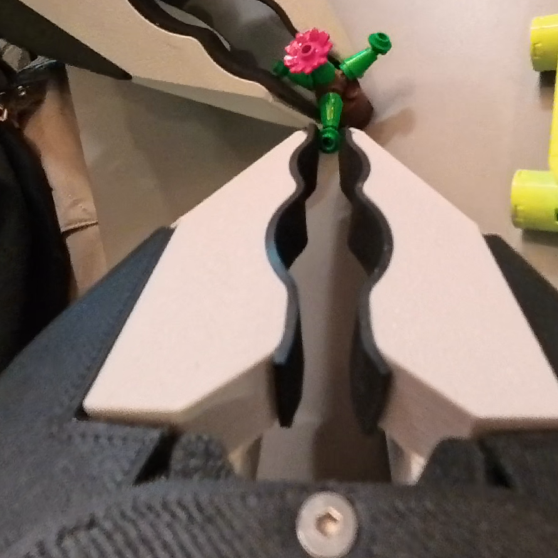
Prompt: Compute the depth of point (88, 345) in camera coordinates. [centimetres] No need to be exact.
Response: 8 cm

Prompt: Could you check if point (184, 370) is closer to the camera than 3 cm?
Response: no

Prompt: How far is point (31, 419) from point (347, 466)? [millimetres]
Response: 101 mm

